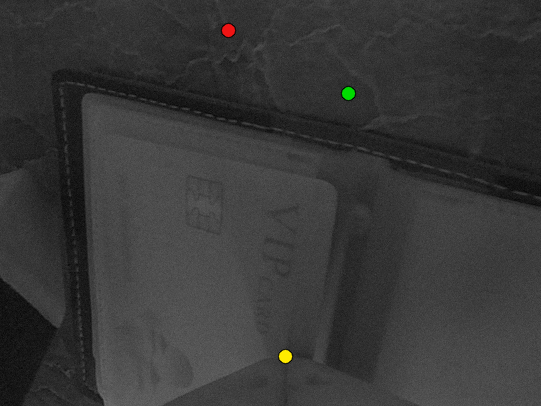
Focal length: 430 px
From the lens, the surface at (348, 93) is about 80 millimeters away.
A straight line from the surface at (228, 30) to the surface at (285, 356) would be 70 millimeters long.
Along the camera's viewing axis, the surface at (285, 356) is 96 millimeters out.
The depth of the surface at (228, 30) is 88 millimeters.
